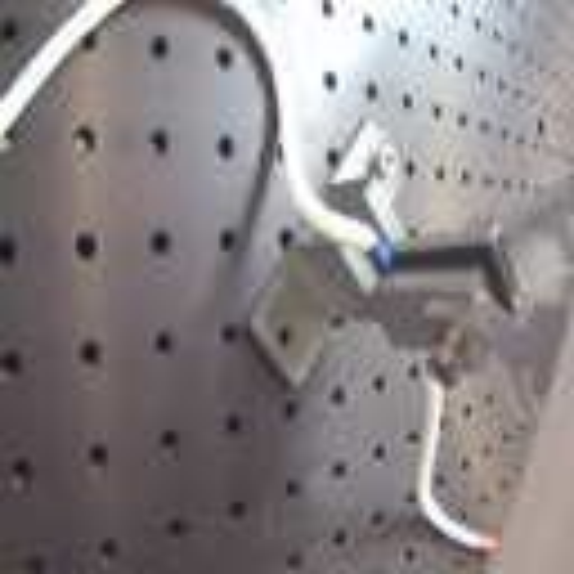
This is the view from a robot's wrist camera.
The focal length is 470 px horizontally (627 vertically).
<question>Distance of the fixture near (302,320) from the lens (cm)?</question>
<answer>17.2 centimeters.</answer>
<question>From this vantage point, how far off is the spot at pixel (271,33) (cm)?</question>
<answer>16.0 centimeters.</answer>
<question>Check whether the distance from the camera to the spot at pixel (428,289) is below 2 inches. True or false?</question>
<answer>False.</answer>
